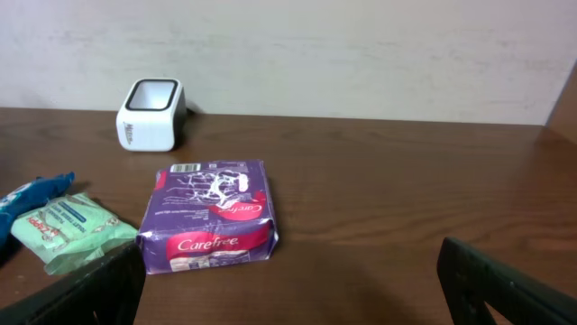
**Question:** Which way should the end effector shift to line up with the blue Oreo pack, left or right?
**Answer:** Left.

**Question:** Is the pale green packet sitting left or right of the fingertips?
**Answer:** Left.

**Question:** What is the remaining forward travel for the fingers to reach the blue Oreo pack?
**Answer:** Roughly 8 in.

